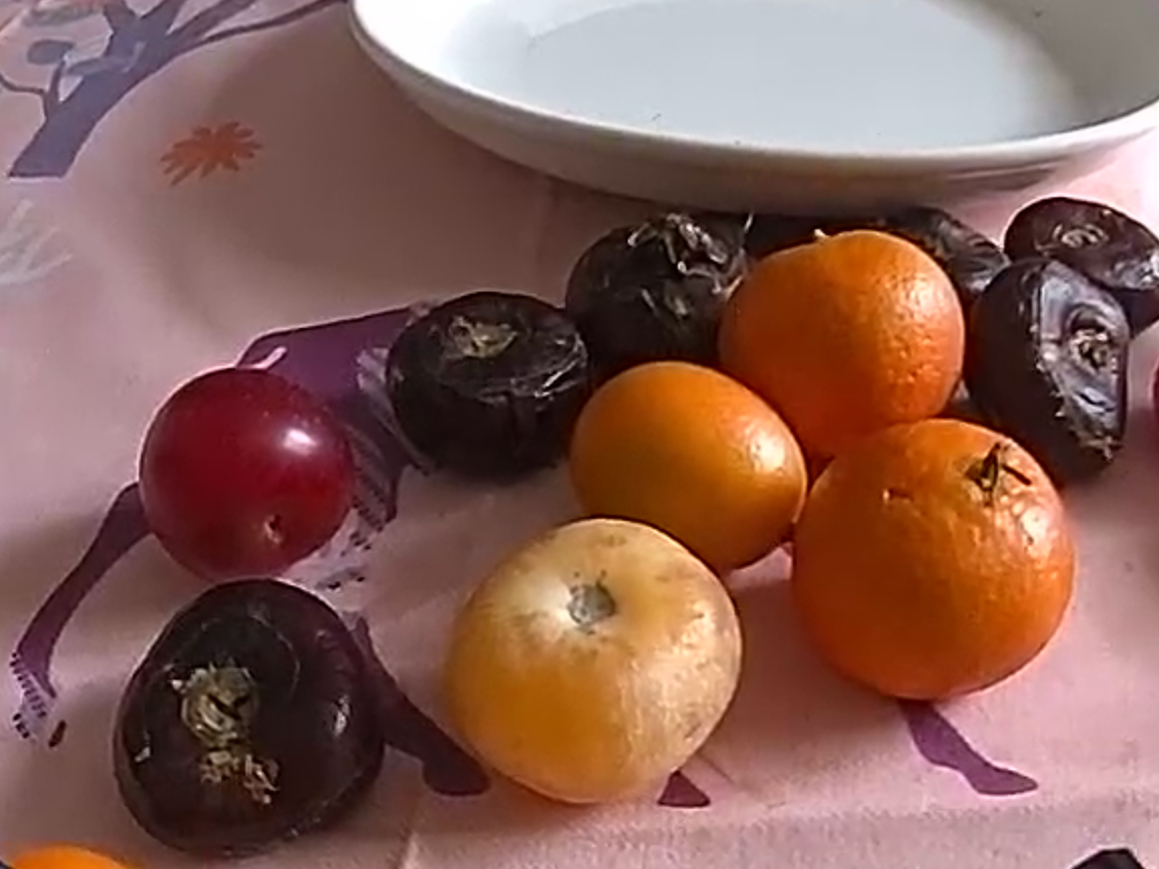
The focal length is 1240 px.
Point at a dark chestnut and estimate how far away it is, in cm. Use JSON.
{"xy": [250, 739], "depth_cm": 17.9}
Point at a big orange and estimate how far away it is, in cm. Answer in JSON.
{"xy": [932, 548], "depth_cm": 17.5}
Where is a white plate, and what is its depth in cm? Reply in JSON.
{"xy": [697, 39], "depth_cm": 37.6}
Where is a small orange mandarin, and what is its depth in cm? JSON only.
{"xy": [842, 328], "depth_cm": 21.0}
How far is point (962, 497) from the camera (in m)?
0.177
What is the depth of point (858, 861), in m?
0.172
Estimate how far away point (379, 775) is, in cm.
19.3
